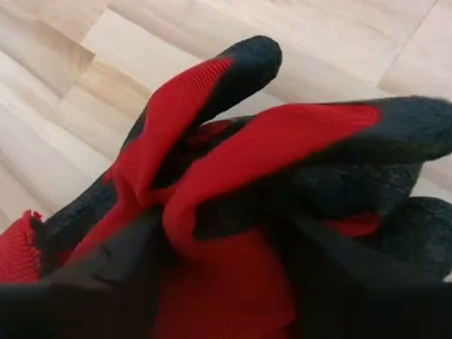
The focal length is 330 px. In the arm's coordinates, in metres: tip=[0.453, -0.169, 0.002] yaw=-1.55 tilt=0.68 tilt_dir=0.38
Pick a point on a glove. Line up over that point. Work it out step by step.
Glove: at (252, 179)
Spot straight below the gripper: (220, 215)
Offset right in the picture: about 0.014 m
Offset up in the picture: about 0.005 m
Picture right, in the arm's axes = (cos(yaw), sin(yaw)) = (cos(-1.55), sin(-1.55)) = (0.021, -1.000)
Picture up, in the arm's axes = (-sin(yaw), cos(yaw)) = (1.000, 0.021)
Move = offset right * picture right + offset up * picture up = 0.014 * (0.021, -1.000) + 0.005 * (1.000, 0.021) = (0.005, -0.014) m
Goal = tip + move = (0.453, -0.169) + (0.005, -0.014) = (0.458, -0.183) m
Length of the move = sqrt(0.005^2 + (-0.014)^2) = 0.015 m
Already lined up (within 0.02 m)? 0.015 < 0.02, so yes
